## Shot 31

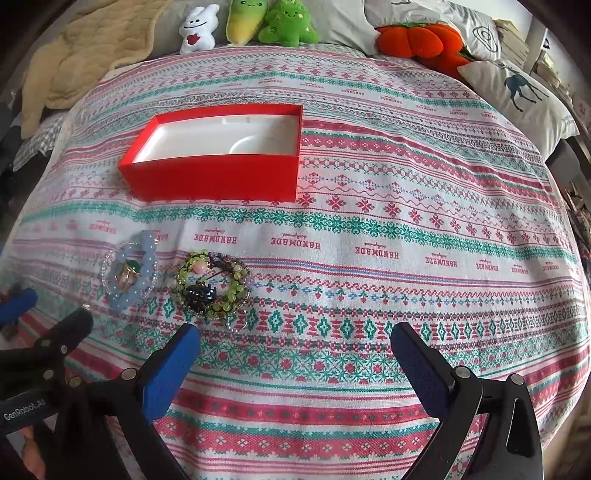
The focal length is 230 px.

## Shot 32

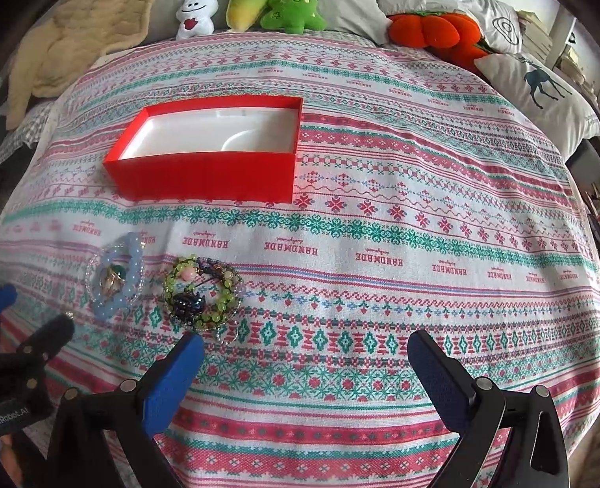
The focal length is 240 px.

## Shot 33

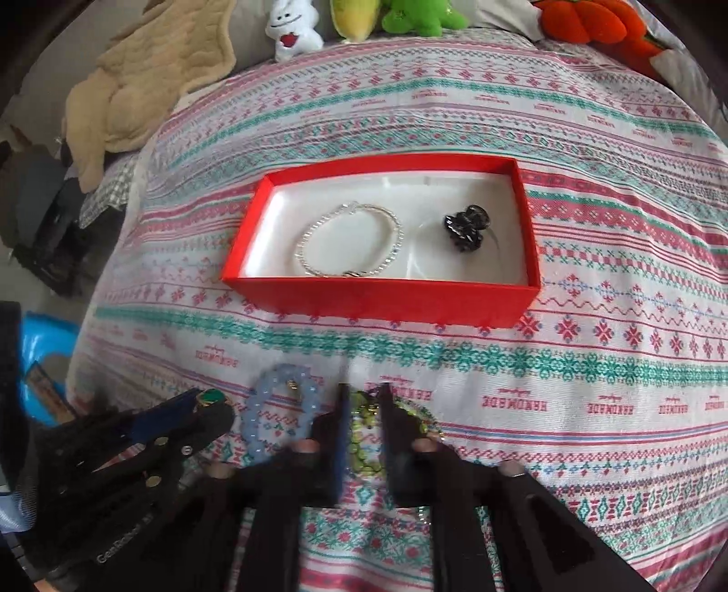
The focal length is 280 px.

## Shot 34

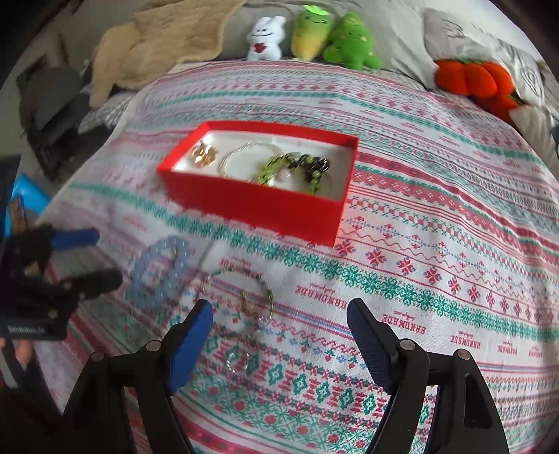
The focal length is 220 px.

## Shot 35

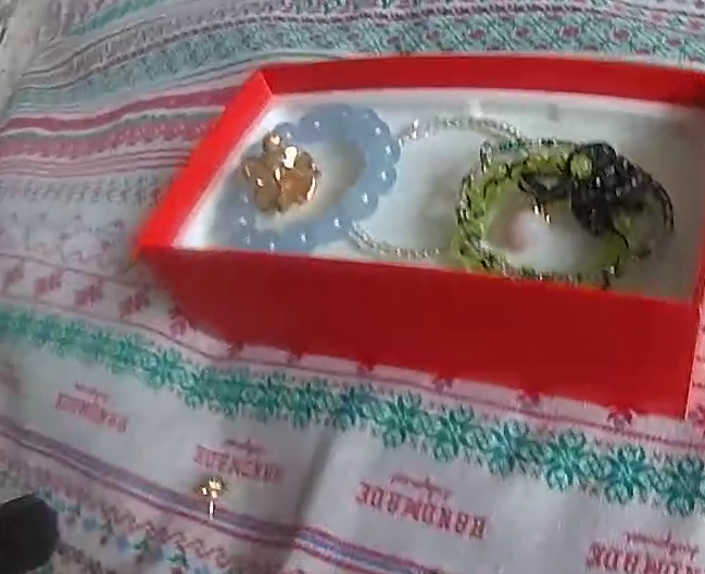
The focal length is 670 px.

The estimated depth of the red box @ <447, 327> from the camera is 18.5 centimeters.
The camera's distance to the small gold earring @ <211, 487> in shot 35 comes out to 21.8 centimeters.
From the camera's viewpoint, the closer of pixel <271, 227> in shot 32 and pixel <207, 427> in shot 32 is pixel <207, 427> in shot 32.
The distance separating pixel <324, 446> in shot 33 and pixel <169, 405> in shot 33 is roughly 11.0 centimeters.
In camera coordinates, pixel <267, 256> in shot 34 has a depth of 18.1 centimeters.
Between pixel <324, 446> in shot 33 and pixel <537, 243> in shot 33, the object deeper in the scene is pixel <537, 243> in shot 33.
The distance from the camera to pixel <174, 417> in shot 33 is 12.7 centimeters.
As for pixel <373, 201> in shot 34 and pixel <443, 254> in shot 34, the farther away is pixel <373, 201> in shot 34.
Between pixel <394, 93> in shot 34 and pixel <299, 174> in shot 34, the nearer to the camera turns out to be pixel <299, 174> in shot 34.
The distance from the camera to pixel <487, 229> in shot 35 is 19.2 centimeters.
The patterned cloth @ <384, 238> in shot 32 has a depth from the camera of 19.8 centimeters.
